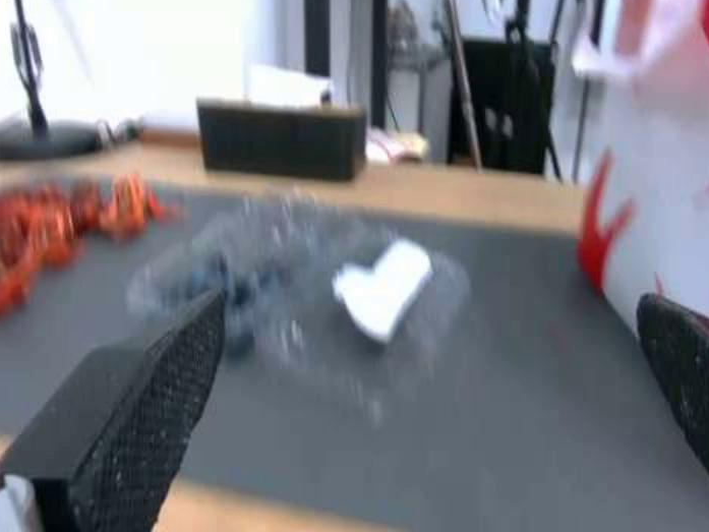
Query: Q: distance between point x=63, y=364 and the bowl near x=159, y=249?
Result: Not found.
